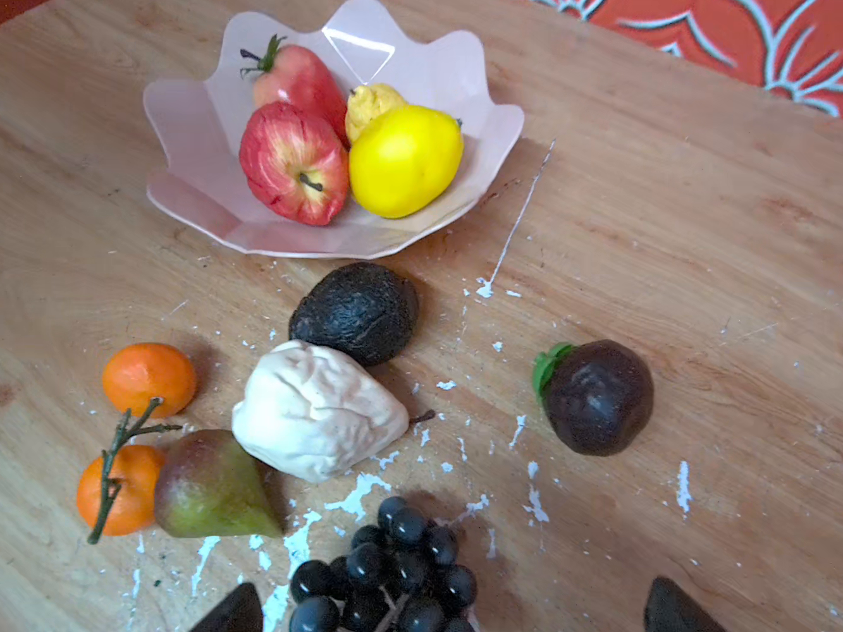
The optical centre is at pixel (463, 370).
Q: Describe the red apple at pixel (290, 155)'s position with the gripper's fingertips as the reference point: three values x, y, z in cm, camera axes x right, y down, z forward.
A: (-10.6, -17.2, 17.3)
